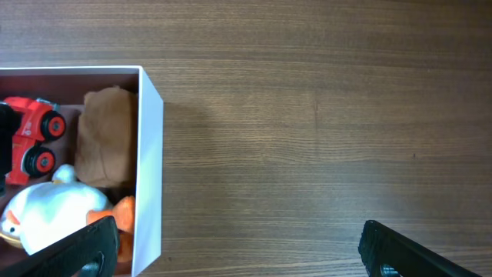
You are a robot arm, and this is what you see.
How big is the gap between the gripper tips and the tan plush toy at (106, 137)? -> 19.3cm
